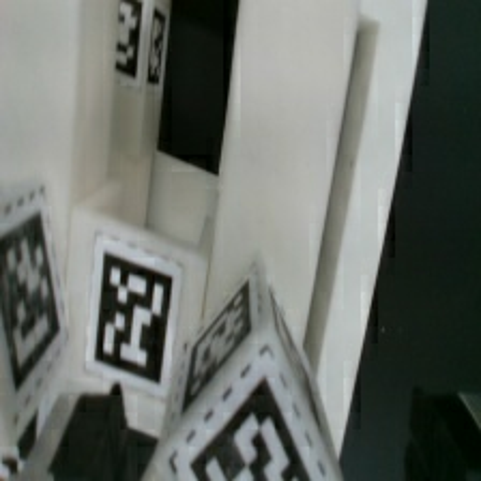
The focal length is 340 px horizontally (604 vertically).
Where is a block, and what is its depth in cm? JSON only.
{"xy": [33, 310], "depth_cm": 8.7}
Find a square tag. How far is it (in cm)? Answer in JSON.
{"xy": [136, 293], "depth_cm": 10.4}
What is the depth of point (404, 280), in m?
0.215
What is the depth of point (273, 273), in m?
0.102
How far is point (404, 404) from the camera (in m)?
0.225
